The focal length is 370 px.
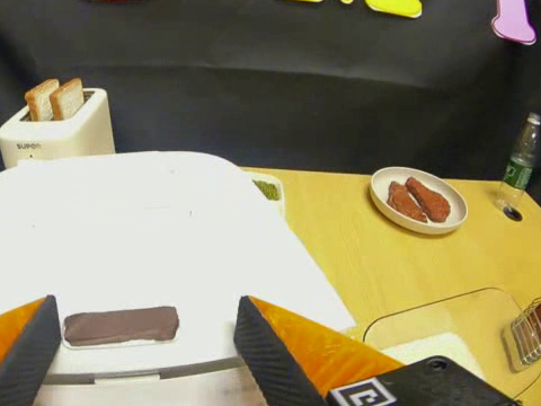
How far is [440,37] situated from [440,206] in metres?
0.403

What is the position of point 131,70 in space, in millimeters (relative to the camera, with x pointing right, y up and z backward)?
(-251, 282, -593)

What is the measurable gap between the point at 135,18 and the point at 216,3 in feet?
0.512

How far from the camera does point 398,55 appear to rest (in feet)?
2.200

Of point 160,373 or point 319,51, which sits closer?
point 160,373

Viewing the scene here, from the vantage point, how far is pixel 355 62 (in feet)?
2.205

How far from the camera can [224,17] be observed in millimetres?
579

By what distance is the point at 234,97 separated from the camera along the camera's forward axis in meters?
0.667

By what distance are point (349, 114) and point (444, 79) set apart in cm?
25.1

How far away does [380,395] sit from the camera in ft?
0.273

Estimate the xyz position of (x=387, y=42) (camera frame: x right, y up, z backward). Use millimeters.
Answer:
(266, 353, -655)

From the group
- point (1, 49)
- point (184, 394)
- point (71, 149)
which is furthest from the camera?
point (1, 49)

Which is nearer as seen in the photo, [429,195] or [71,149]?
[71,149]

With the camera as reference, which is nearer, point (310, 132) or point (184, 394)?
point (184, 394)

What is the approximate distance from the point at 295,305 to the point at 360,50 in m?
0.642

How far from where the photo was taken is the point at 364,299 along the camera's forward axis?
0.420 metres

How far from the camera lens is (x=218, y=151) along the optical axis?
722 mm

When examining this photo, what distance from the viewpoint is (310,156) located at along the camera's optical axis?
772mm

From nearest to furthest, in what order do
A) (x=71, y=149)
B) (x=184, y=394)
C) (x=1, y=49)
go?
(x=184, y=394)
(x=71, y=149)
(x=1, y=49)

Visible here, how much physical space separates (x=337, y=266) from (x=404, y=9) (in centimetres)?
58.2

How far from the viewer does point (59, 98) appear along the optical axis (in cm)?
39.6

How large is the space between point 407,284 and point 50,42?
0.758 metres

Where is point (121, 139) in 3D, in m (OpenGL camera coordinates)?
(-0.295, 0.144, -0.662)
